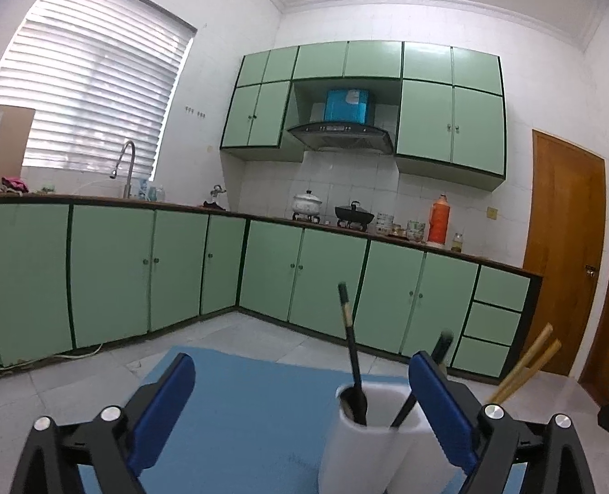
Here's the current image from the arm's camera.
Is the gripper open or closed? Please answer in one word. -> Open
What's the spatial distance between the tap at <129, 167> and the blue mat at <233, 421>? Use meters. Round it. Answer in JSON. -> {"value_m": 1.8}
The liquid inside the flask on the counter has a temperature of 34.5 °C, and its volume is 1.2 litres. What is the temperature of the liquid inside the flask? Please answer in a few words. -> 34.5 °C
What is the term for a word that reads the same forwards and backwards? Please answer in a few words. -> A palindrome
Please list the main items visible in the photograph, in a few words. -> Cabinets, range hood, pots, flask, tap, window blinds, door, utensils
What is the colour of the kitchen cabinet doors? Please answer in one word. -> Green
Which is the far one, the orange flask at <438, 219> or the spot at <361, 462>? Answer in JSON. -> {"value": "orange flask"}
